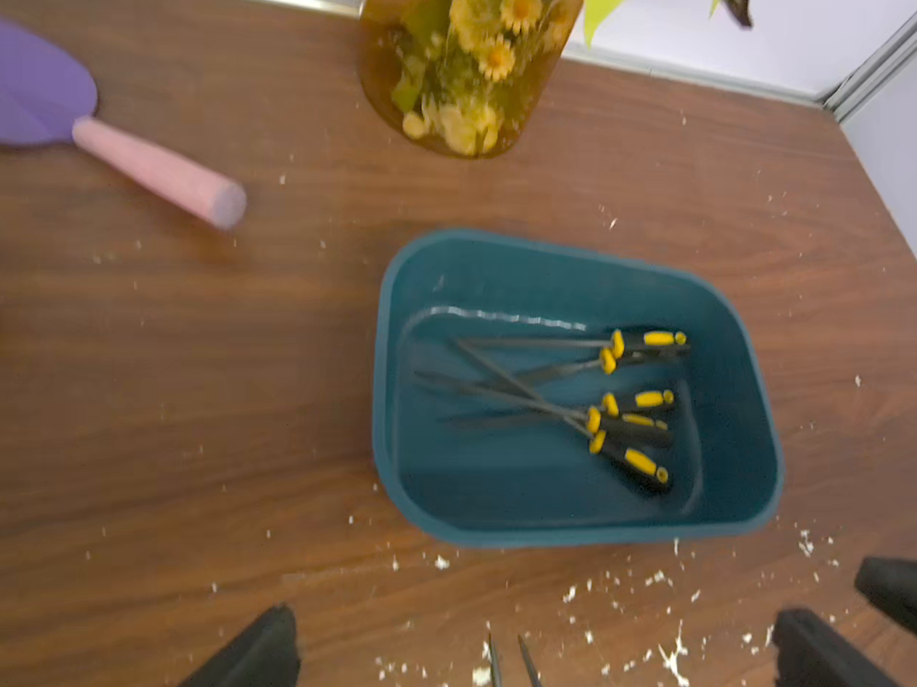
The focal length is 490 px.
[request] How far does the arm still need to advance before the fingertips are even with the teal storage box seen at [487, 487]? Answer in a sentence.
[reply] For the fingertips to be even with the teal storage box, the arm must advance 166 millimetres.
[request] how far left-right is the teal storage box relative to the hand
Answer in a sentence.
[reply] With respect to the gripper tips, the lateral displacement of the teal storage box is 26 millimetres to the left.
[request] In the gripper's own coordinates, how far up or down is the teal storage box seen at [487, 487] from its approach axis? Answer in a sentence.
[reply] For the arm to point straight at the teal storage box seen at [487, 487], its up/down shift in gripper coordinates is 120 millimetres down.
